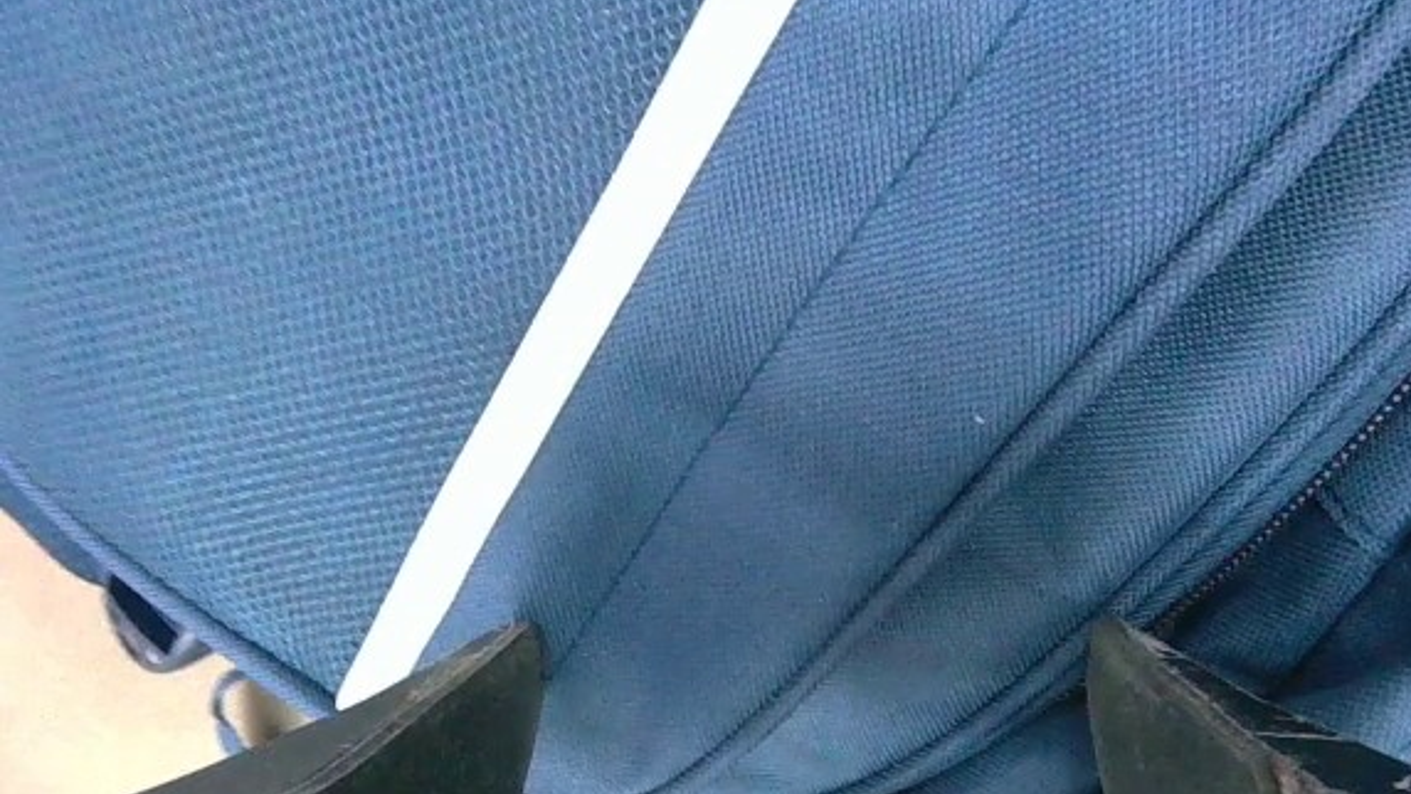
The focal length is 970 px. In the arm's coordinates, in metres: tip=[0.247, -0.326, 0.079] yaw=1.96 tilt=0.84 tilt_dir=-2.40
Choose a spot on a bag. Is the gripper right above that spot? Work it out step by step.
Bag: pixel (802, 324)
Going straight down, the gripper lands at: (808, 648)
Offset right in the picture ≈ 0.009 m
Offset up in the picture ≈ 0.047 m
Picture right, in the arm's axes = (cos(yaw), sin(yaw)) = (cos(1.96), sin(1.96)) = (-0.379, 0.925)
Picture up, in the arm's axes = (-sin(yaw), cos(yaw)) = (-0.925, -0.379)
Move = offset right · picture right + offset up · picture up = 0.009 · (-0.379, 0.925) + 0.047 · (-0.925, -0.379) = (-0.047, -0.009) m
Target = tip + move = (0.247, -0.326) + (-0.047, -0.009) = (0.200, -0.335) m
Length of the move = √((-0.047)² + (-0.009)²) = 0.048 m
Lined up (within 0.02 m)? 0.048 ≥ 0.02, so no
